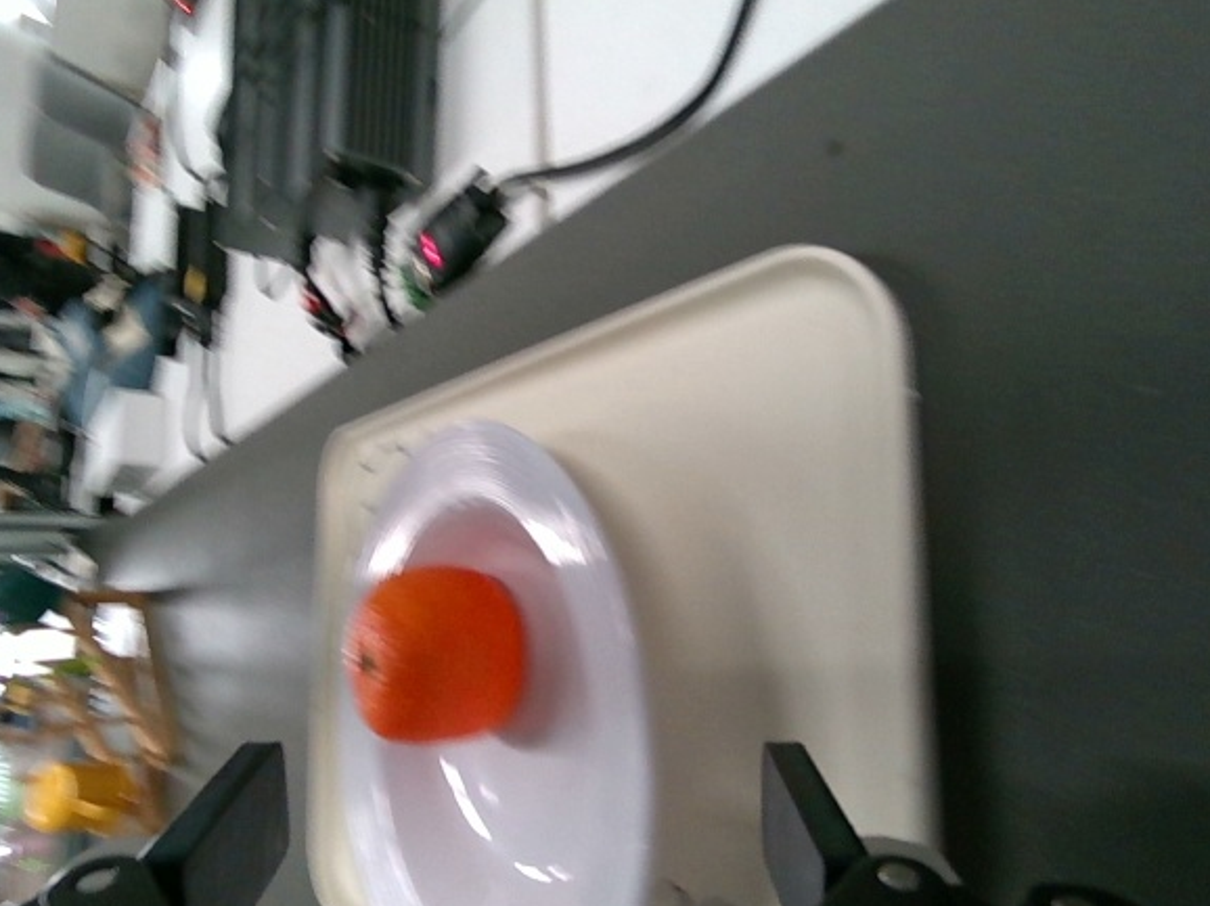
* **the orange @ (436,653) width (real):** 6.7 centimetres
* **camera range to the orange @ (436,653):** 28.4 centimetres
